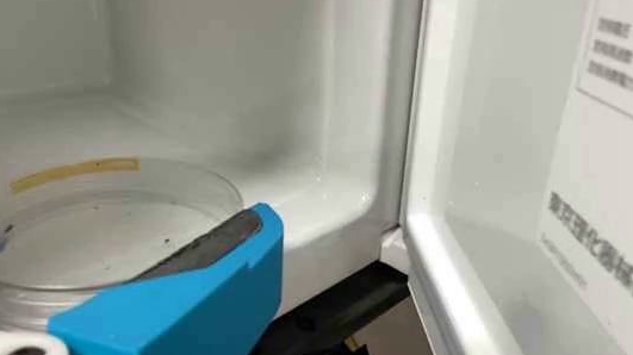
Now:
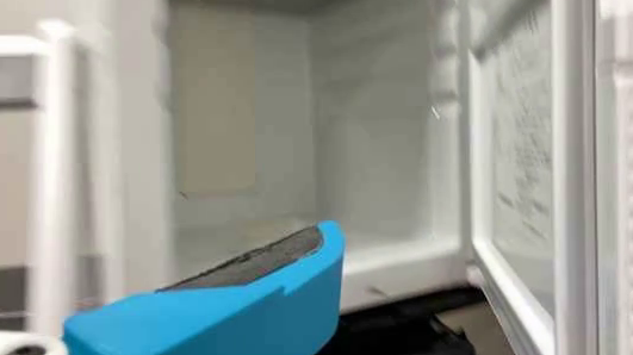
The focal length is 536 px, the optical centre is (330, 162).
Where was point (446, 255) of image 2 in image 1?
[349, 223]
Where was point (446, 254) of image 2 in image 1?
[349, 221]
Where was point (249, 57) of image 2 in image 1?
out of view
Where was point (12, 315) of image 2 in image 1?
out of view
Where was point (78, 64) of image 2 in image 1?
out of view
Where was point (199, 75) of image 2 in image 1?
out of view
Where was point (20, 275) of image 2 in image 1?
out of view
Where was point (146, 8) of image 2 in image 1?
out of view
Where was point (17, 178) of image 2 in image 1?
out of view
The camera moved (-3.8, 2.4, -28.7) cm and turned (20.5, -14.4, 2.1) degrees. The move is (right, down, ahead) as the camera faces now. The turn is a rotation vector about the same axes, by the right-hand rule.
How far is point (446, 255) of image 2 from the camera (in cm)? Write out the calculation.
In image 1: (349, 223)
Lens distortion: small
Corrected for the turn = (349, 223) rotated by (-20.5, 14.4, -2.1) degrees = (507, 441)
Shift in y = 441 − 255 = 186 px
Pixels from centre = 441 − 162 = 279 px
Depth = (focal length × move down − pixels from centre × move ahead) / shift = (536 × 2.4 − 279 × (-28.7)) / 186 = (1286.4 − (-8007.3)) / 186 = 9293.7 / 186 = 50.0 cm
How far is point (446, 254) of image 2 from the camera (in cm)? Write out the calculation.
In image 1: (349, 221)
Lens distortion: small
Corrected for the turn = (349, 221) rotated by (-20.5, 14.4, -2.1) degrees = (507, 438)
Shift in y = 438 − 254 = 184 px
Pixels from centre = 438 − 162 = 276 px
Depth = (focal length × move down − pixels from centre × move ahead) / shift = (536 × 2.4 − 276 × (-28.7)) / 184 = (1286.4 − (-7921.2)) / 184 = 9207.6 / 184 = 50.0 cm
